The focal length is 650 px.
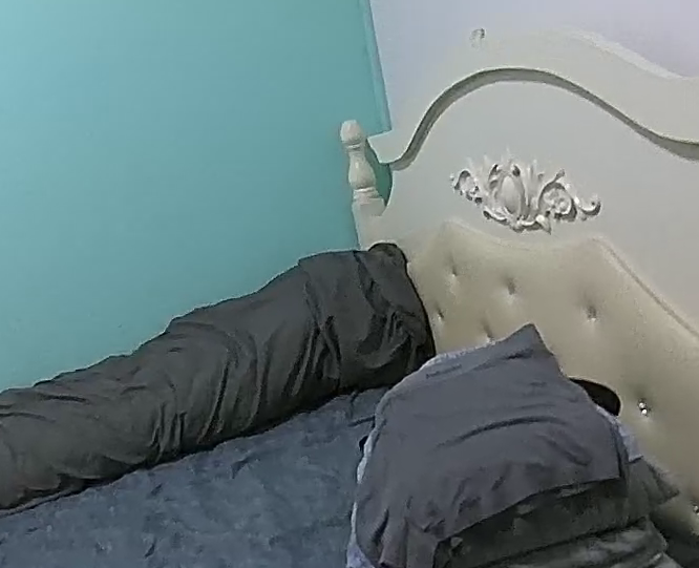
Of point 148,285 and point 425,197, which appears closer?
point 425,197

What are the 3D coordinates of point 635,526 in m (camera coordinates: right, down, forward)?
(0.262, 0.212, 0.521)

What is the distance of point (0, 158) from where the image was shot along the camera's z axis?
139.2 cm

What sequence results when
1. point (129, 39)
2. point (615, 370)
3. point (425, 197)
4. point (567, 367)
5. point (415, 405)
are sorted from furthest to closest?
1. point (129, 39)
2. point (425, 197)
3. point (567, 367)
4. point (615, 370)
5. point (415, 405)

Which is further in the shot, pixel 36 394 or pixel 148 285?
pixel 148 285

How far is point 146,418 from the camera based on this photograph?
1.246 meters

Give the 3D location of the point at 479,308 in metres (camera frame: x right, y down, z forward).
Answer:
(0.218, 0.038, 1.089)

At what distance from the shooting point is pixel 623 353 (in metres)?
0.731

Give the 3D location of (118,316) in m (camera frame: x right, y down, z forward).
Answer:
(-0.556, 0.055, 1.505)

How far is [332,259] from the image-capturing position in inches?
55.25

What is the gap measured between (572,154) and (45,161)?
1.192m

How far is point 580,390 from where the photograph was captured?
55.8 centimetres

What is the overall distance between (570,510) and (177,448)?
3.060ft

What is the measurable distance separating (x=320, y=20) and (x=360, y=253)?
0.642 metres

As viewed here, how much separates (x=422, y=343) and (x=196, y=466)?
1.666ft

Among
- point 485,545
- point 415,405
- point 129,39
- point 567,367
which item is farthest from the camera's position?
point 129,39

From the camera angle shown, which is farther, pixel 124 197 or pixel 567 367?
pixel 124 197

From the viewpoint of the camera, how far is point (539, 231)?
2.899ft

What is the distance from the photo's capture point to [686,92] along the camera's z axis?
1.798 feet

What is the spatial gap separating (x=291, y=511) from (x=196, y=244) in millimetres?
782

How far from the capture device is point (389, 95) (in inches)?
62.63

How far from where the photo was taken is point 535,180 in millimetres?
862

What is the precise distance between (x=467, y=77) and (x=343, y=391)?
27.43 inches
